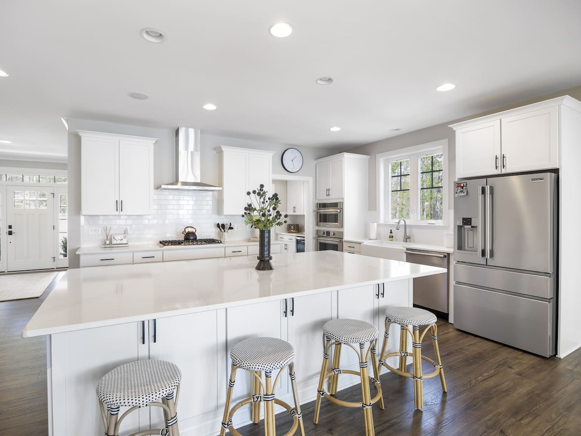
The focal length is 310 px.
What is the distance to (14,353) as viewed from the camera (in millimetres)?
2923

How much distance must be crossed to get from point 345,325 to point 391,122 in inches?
128

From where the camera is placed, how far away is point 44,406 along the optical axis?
2.10 meters

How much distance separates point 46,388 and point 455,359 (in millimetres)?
3462

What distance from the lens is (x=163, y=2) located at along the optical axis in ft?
5.93

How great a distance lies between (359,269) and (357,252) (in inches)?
105

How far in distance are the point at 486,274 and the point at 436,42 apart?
93.7 inches

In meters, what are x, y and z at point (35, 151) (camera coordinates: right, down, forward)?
(-5.25, -1.36, 6.15)

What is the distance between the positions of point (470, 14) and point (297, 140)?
11.7 feet

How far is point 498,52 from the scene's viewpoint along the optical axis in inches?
97.3

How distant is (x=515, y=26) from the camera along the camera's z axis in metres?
2.12

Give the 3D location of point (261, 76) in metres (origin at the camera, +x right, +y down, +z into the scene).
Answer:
(-0.27, -1.30, 2.84)

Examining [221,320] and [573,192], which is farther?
[573,192]

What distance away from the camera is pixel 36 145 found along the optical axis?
220 inches

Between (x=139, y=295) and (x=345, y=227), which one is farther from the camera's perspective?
(x=345, y=227)

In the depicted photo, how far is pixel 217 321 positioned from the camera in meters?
1.85

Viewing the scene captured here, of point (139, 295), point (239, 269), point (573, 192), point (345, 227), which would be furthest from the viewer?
point (345, 227)

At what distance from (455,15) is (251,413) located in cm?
285

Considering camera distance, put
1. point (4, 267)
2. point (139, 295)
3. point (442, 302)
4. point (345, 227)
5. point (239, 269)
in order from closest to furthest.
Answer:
point (139, 295)
point (239, 269)
point (442, 302)
point (345, 227)
point (4, 267)

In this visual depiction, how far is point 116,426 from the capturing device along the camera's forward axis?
4.27 ft

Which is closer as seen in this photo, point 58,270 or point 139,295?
point 139,295

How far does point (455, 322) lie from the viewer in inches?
145

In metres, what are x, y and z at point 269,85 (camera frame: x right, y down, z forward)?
(-0.21, -1.30, 3.03)
